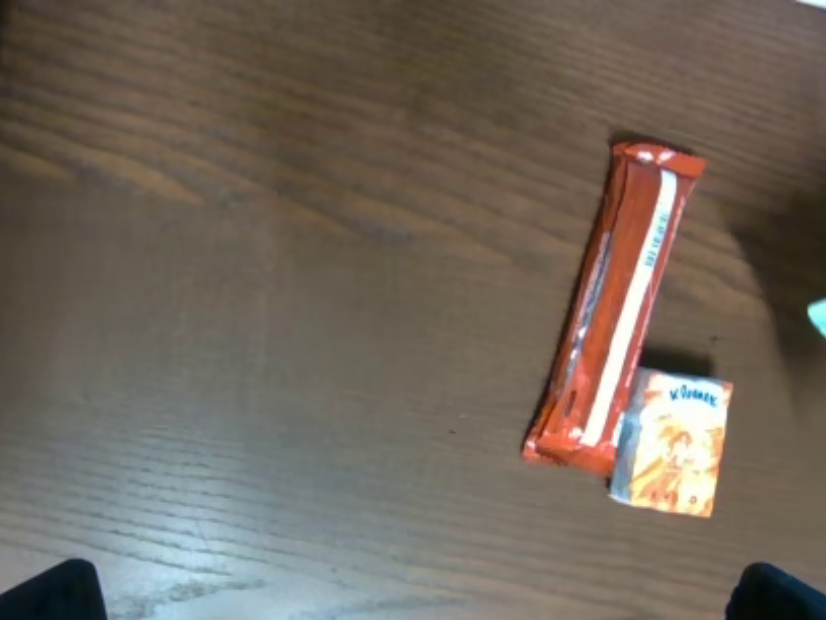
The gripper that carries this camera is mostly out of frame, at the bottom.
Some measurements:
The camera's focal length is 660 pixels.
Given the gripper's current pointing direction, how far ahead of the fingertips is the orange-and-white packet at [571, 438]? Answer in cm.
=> 22.7
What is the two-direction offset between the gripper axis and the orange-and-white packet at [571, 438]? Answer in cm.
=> right 8.6, then down 11.6
